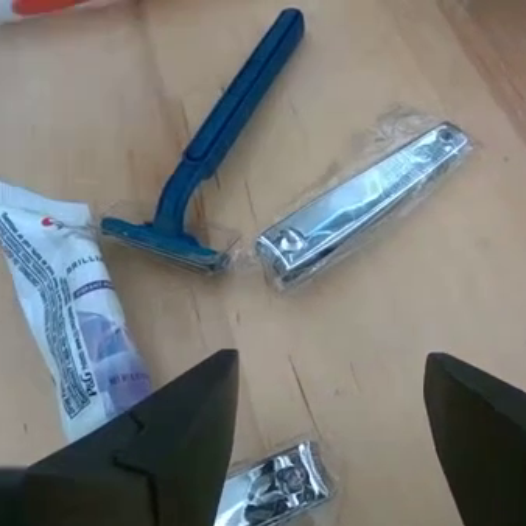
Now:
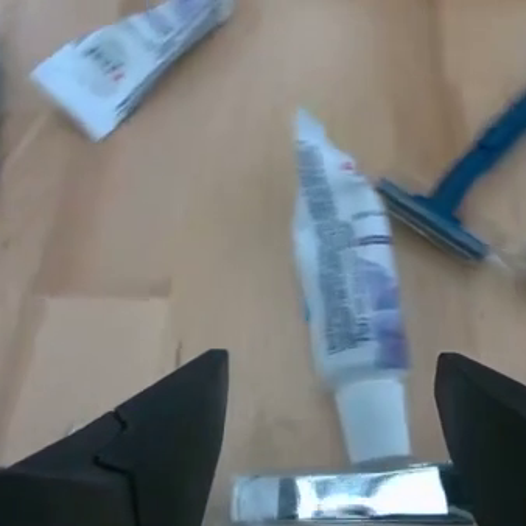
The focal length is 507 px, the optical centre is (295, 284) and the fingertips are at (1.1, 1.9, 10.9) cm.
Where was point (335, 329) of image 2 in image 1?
[68, 392]
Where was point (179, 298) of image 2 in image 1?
out of view
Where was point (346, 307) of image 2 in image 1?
[71, 366]
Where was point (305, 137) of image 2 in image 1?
out of view
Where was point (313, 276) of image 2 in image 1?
[45, 343]
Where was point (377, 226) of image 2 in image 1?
[90, 273]
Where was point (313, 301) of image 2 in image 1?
[52, 368]
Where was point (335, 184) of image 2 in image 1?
[40, 244]
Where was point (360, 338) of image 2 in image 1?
[90, 394]
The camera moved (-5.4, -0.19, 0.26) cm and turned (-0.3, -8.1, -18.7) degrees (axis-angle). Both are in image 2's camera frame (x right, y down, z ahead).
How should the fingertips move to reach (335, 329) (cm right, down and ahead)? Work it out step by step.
Same point in image 1: (68, 392)
Lens distortion: small
Without the rotation = (68, 392) rotated by (0.3, 8.1, 18.7) degrees = (128, 321)
Parallax in x = 128 - 335 = -207 px
Pixels from centre = 128 - 295 = -167 px
Depth = (focal length * move right - pixels from centre * move ahead) / parallax = (507 * (-5.4) - (-167) * 0.26) / (-207) = (-2737.8 - (-43.42)) / (-207) = -2694.38 / (-207) = 13.0 cm
Right of the camera = (x - centre x) * depth / focal length = (335 - 295) * 13.0 / 507 = 1.0 cm
Down from the camera = (y - centre y) * depth / focal length = (329 - 284) * 13.0 / 507 = 1.2 cm
Offset = (right, down, depth) - fingertips = (1.0, 1.2, 13.0) - (1.1, 1.9, 10.9) = (-0.1, -0.7, 2.1) cm
Between the fingers? no
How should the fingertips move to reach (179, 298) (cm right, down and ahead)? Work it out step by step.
Same point in image 1: out of view, so can't triangulate
Estimated depth: about 15.5 cm
Right of the camera = (x - centre x) * depth / focal length = (179 - 295) * 15.5 / 507 = -3.5 cm
Down from the camera = (y - centre y) * depth / focal length = (298 - 284) * 15.5 / 507 = 0.4 cm
Offset = (right, down, depth) - fingertips = (-3.5, 0.4, 15.5) - (1.1, 1.9, 10.9) = (-4.6, -1.5, 4.6) cm
Between the fingers? no
